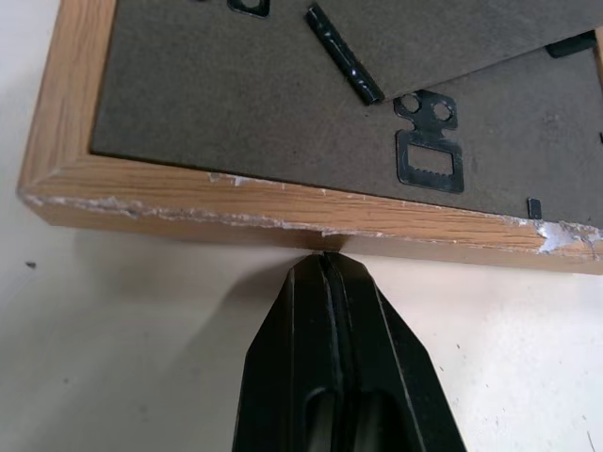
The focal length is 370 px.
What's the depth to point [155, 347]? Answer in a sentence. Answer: Point [155, 347] has a depth from the camera of 9.2 centimeters.
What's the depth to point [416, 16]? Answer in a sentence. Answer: Point [416, 16] has a depth from the camera of 10.6 centimeters.
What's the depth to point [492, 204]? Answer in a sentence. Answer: Point [492, 204] has a depth from the camera of 10.3 centimeters.
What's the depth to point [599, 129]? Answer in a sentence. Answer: Point [599, 129] has a depth from the camera of 13.3 centimeters.
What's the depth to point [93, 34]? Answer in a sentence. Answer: Point [93, 34] has a depth from the camera of 7.1 centimeters.
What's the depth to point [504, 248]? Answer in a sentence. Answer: Point [504, 248] has a depth from the camera of 9.8 centimeters.
